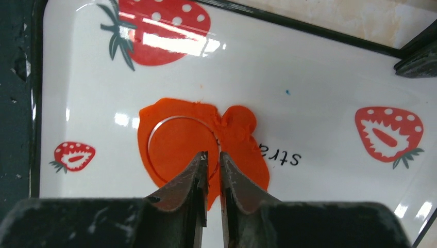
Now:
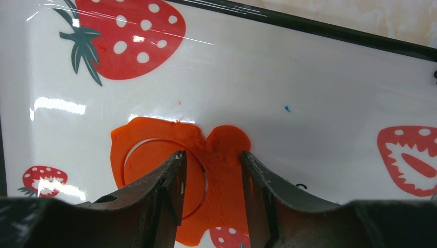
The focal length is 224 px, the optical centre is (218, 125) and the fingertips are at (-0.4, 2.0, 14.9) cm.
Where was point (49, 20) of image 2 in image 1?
[92, 14]
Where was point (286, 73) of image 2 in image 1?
[288, 64]
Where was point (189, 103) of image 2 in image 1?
[209, 87]
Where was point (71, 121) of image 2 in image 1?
[103, 101]
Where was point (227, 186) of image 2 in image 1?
[235, 157]
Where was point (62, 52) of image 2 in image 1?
[101, 41]
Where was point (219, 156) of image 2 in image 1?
[231, 131]
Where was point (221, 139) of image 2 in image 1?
[233, 117]
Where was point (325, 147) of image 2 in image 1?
[316, 123]
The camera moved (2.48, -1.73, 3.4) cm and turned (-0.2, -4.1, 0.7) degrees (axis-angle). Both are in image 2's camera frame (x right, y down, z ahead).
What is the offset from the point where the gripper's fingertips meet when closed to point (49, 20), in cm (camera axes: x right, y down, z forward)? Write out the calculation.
In image 1: (92, 14)
Lens distortion: small
Corrected for the turn = (92, 14) rotated by (0.2, 4.1, -0.7) degrees = (111, 19)
Disparity in x = 111 - 49 = 62 px
Pixels from centre = 111 - 218 = -107 px
Depth = (focal length * move right - pixels from centre * move ahead) / disparity = (224 * 2.48 - (-107) * 3.4) / 62 = (555.52 - (-363.8)) / 62 = 919.32 / 62 = 14.8 cm
Right of the camera ~ -11.4 cm
Down from the camera ~ -7.1 cm
Offset = (right, down, depth) - fingertips = (-11.4, -7.1, 14.8) - (-0.4, 2.0, 14.9) = (-11.0, -9.1, -0.1) cm
Is that point where the fingertips would close? no
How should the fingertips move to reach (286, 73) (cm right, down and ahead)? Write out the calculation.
In image 1: (288, 64)
Lens distortion: small
Corrected for the turn = (288, 64) rotated by (0.2, 4.1, -0.7) degrees = (305, 61)
Disparity in x = 305 - 286 = 19 px
Pixels from centre = 305 - 218 = 87 px
Depth = (focal length * move right - pixels from centre * move ahead) / disparity = (224 * 2.48 - 87 * 3.4) / 19 = (555.52 - 295.8) / 19 = 259.72 / 19 = 13.7 cm
Right of the camera = (x - centre x) * depth / focal length = (286 - 218) * 13.7 / 224 = 4.2 cm
Down from the camera = (y - centre y) * depth / focal length = (73 - 125) * 13.7 / 224 = -3.2 cm
Offset = (right, down, depth) - fingertips = (4.2, -3.2, 13.7) - (-0.4, 2.0, 14.9) = (4.6, -5.2, -1.2) cm
Is that point where the fingertips would close? no
